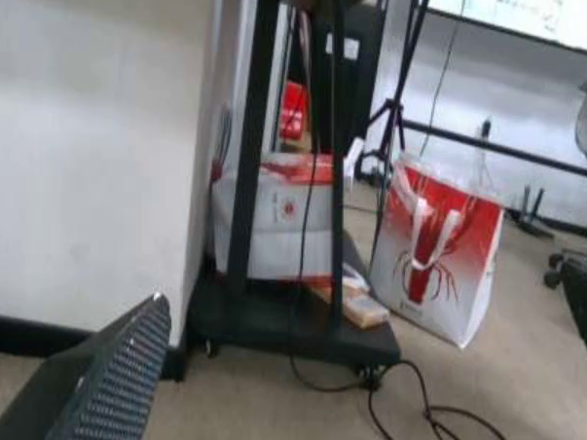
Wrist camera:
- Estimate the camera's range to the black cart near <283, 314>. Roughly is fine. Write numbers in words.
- Ninety-six centimetres
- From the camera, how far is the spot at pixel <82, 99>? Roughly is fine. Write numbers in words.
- Seventy-four centimetres
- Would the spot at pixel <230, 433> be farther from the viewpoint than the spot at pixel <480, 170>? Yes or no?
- No
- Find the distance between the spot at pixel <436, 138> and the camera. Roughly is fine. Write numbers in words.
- Two hundred eighty-six centimetres
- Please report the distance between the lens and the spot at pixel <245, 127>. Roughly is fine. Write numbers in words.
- Eighty-eight centimetres
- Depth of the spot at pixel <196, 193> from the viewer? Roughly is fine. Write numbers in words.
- Eighty-four centimetres
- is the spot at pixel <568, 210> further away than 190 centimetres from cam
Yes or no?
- Yes
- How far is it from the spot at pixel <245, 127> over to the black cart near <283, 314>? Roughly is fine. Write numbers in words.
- Twenty-nine centimetres
